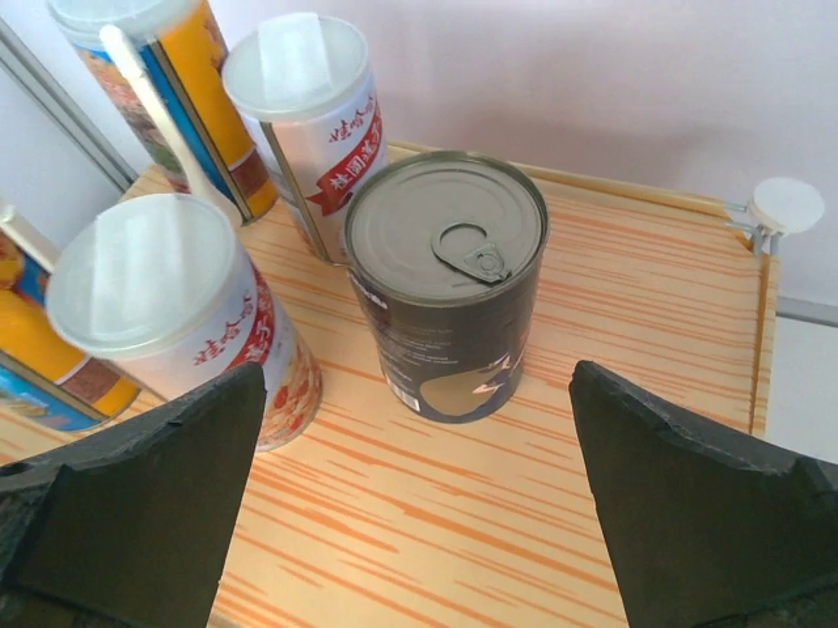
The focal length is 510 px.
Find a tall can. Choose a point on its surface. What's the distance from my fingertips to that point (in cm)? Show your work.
Where the fingertips would meet: at (416, 371), depth ≈ 14.9 cm
Tall can: at (155, 291), depth ≈ 16.4 cm
Ahead = object depth − fingertip depth = 16.4 − 14.9 = 1.5 cm
Right of the fingertips ≈ -8.5 cm
Down from the fingertips ≈ -2.4 cm
Total distance = √(ahead² + right² + down²) = √(1.5² + (-8.5)² + (-2.4)²) = 9.0 cm
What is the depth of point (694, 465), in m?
0.083
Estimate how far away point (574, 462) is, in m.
0.238
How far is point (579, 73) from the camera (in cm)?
44.0
